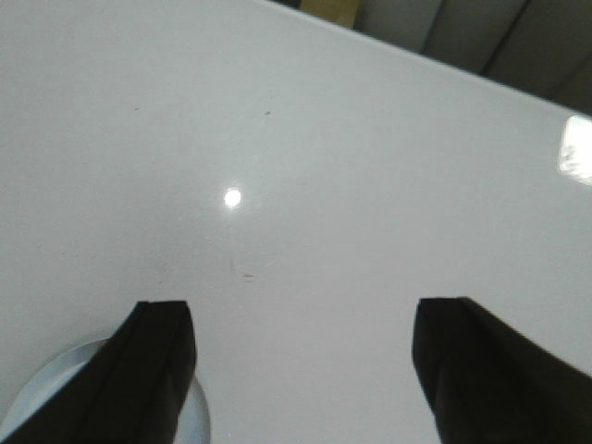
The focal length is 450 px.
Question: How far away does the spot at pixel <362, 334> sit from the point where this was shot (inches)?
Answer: approximately 19.1 in

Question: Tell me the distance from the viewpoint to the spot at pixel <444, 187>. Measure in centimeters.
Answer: approximately 58.0 cm

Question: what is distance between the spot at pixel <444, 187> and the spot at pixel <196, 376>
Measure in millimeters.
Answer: approximately 370 mm

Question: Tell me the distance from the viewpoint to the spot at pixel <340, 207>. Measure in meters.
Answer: approximately 0.549 m

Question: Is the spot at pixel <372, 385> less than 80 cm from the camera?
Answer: yes

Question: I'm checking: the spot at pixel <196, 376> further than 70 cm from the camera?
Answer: no

